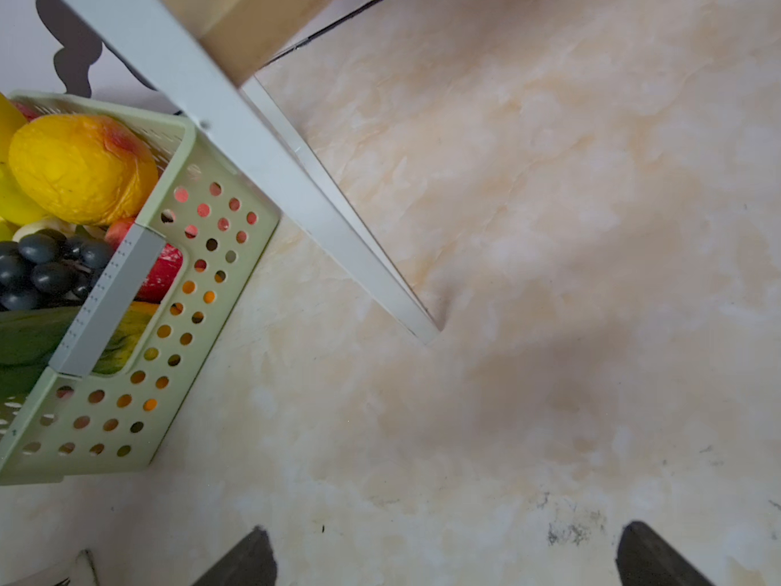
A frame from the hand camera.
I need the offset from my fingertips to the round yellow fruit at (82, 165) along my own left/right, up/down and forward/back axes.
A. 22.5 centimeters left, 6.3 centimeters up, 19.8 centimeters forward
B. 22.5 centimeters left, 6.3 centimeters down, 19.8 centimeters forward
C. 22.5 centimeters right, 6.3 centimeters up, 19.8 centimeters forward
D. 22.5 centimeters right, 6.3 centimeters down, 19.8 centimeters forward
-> A
